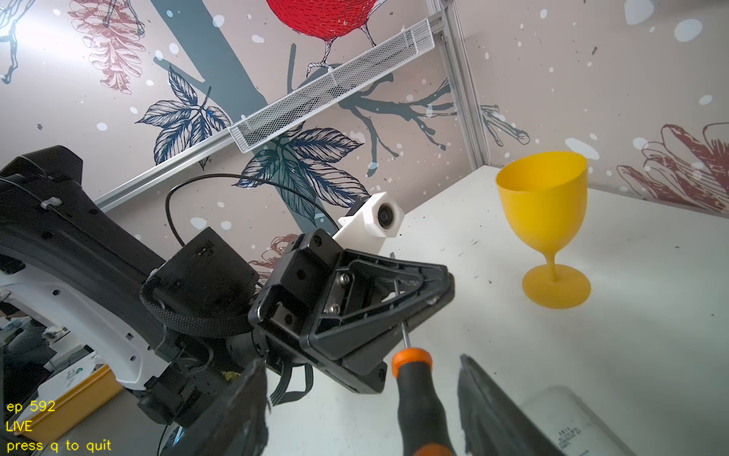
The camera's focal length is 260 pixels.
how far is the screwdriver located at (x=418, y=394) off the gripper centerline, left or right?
0.022 metres to the right
